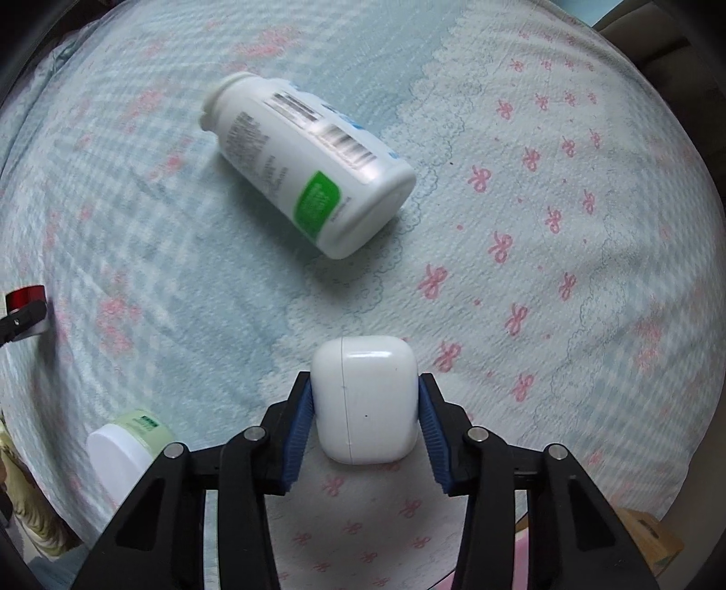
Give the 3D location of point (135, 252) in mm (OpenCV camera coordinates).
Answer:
(-146, -36, 135)

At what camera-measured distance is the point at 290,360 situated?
0.14 m

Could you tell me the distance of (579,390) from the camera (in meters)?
0.13

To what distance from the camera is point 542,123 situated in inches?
5.07

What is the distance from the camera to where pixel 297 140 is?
9.2 centimetres

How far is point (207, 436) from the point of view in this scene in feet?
0.46

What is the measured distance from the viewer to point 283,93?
9.6cm

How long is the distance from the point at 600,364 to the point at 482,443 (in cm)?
13.7

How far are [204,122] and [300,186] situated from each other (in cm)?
7.9

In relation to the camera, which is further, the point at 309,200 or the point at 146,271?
the point at 146,271

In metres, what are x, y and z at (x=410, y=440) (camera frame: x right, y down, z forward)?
(0.021, 0.058, 0.112)

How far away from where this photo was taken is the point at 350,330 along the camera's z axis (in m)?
0.14

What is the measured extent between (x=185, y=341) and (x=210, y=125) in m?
0.12

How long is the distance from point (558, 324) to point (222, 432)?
0.20 metres

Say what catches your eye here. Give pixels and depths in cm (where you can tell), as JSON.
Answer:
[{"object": "green label", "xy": [317, 205], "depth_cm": 9.7}, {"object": "red-lidded jar", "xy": [26, 298]}, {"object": "white lid", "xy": [125, 443]}, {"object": "white earbud case", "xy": [364, 400], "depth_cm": 10.8}]

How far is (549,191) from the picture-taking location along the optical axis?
0.13 m

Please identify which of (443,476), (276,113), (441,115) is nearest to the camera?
(443,476)

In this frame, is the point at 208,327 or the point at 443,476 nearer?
the point at 443,476
